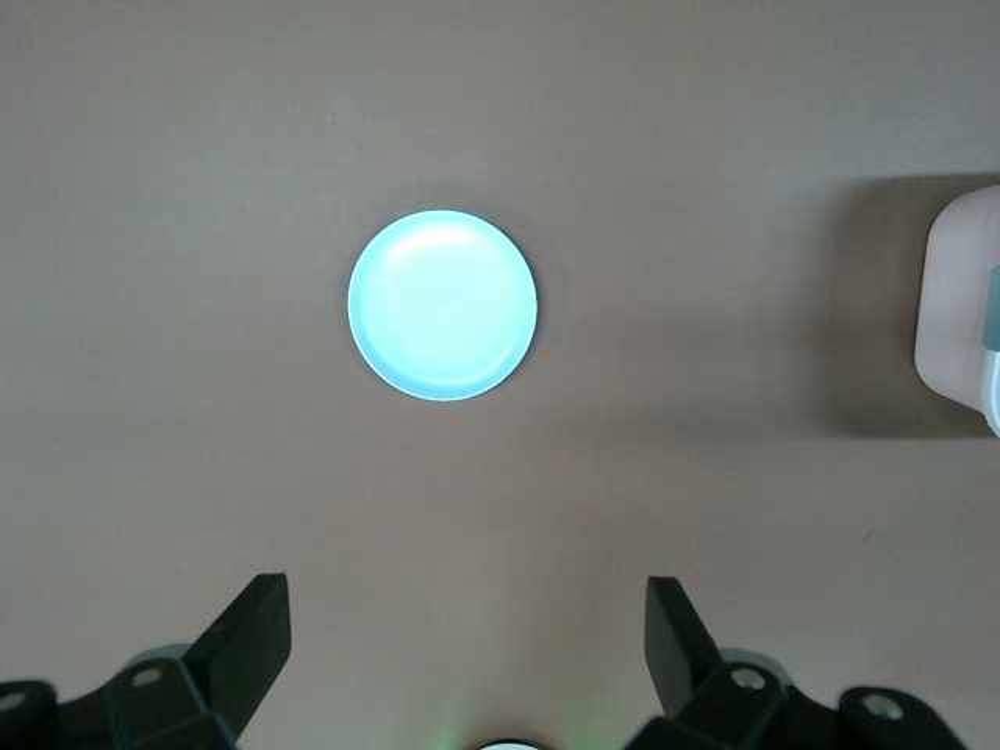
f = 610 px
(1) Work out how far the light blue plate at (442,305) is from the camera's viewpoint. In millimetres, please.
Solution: 602 millimetres
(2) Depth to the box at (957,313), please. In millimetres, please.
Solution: 513 millimetres
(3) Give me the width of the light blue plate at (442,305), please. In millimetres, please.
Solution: 186 millimetres
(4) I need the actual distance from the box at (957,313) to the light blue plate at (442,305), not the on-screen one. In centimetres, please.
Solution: 45.7 centimetres
